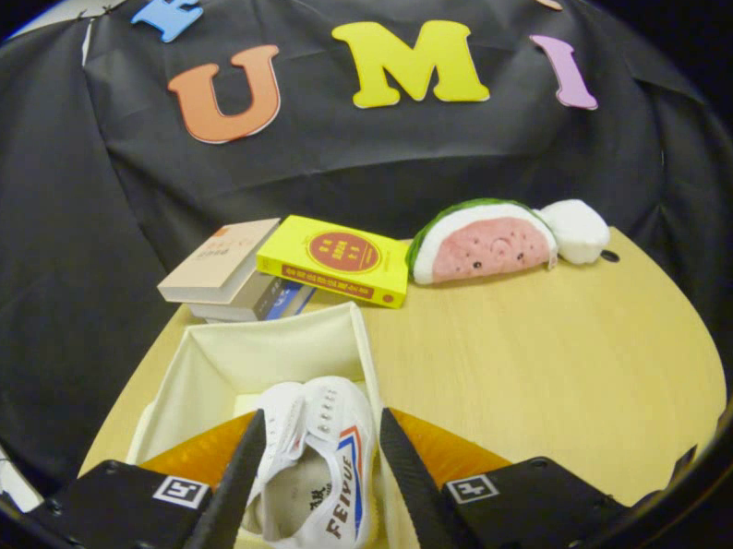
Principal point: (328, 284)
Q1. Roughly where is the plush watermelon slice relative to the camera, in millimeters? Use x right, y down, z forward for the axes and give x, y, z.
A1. (266, -81, 446)

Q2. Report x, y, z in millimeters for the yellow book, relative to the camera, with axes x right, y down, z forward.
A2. (10, -48, 493)

